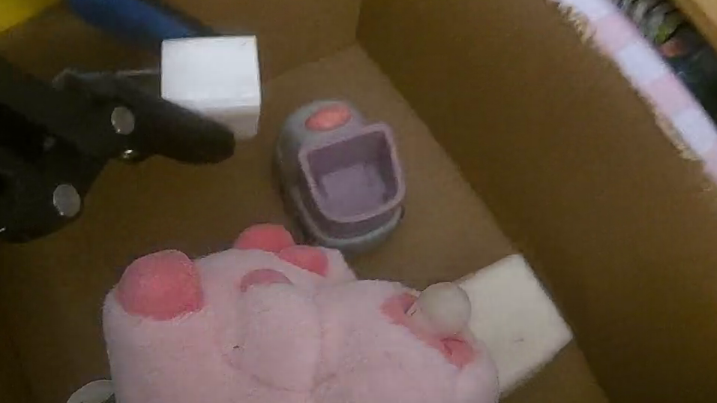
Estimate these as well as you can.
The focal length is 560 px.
> If the photo were rotated 180 degrees, which side would the white sponge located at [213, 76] end up on, right or left?
Right.
> If the length of the white sponge is found by multiplying the length of the plush toy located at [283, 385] by some factor, would a factor bigger than 1 be wrong?
Yes.
> If the arm's fingers were set just wide enough for the plush toy, would they be too narrow for the white sponge?
No.
